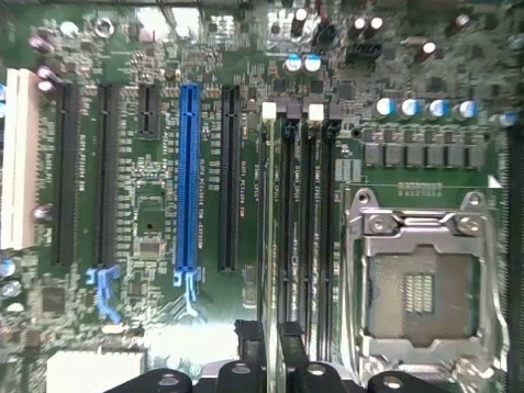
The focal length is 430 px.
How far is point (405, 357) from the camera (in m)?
0.210
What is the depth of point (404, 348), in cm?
21.0
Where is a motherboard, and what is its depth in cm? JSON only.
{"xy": [367, 172], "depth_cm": 21.7}
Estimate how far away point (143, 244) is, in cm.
21.6
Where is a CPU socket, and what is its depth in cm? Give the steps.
Location: (421, 312)
Endpoints: (341, 290), (499, 295)
Span in pixels = sqrt((499 - 341)^2 + (295 - 290)^2) = 158 px
Physical span ≈ 7.8 cm
Depth = focal length * physical span / span in pixels = 430 * 7.8 / 158 = 21.2 cm
